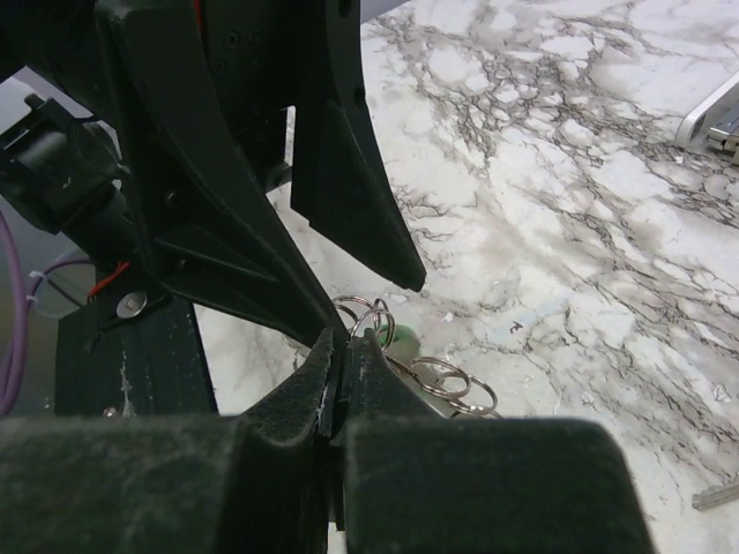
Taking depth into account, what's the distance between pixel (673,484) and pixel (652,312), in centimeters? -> 10.3 cm
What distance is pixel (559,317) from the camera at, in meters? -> 0.297 m
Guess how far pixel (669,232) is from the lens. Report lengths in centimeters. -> 31.4 cm
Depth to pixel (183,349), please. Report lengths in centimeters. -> 36.6 cm
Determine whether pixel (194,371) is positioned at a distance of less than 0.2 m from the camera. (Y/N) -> N
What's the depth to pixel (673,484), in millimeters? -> 228 mm
